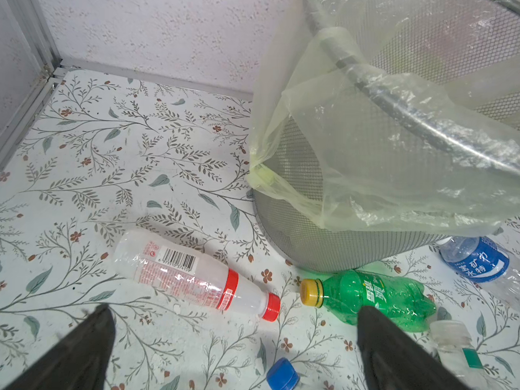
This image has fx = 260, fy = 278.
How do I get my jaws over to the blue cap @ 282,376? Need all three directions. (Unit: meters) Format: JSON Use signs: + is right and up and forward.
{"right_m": 0.041, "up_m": -0.205, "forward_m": 0.086}
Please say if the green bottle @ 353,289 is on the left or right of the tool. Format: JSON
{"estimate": "right"}
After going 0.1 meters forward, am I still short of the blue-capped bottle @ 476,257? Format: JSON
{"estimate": true}
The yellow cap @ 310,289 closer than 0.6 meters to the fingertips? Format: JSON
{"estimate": true}
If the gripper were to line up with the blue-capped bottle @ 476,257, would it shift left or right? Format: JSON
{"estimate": "right"}
